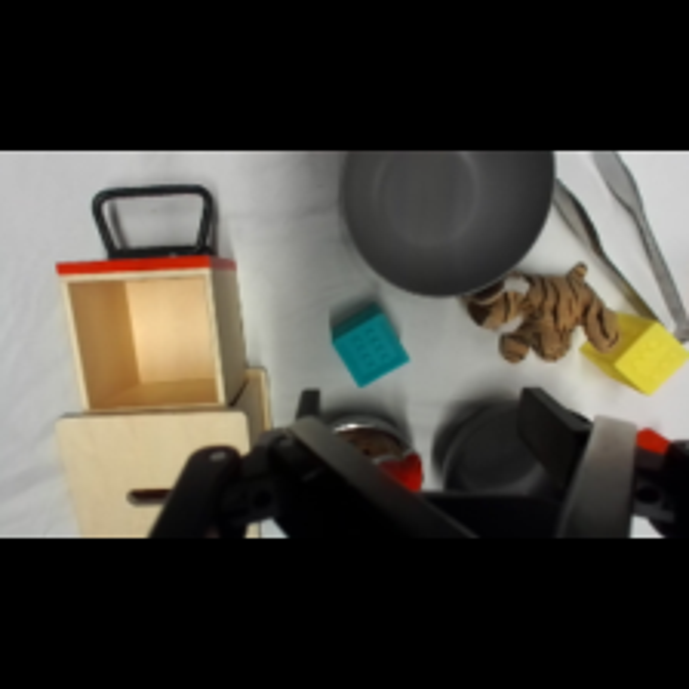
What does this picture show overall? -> It shows a robot gripper's view looking down on a white surface with a wooden box, dark bowls, coloured blocks, a striped stuffed animal and some metal utensils.
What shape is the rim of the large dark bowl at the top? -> The rim of the bowl is round.
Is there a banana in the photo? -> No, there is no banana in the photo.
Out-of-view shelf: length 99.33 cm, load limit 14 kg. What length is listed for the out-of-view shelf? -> The listed length of the shelf is 99.33 cm.
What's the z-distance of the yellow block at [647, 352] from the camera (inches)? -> 14.5
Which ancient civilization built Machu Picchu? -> The Inca civilization built Machu Picchu.
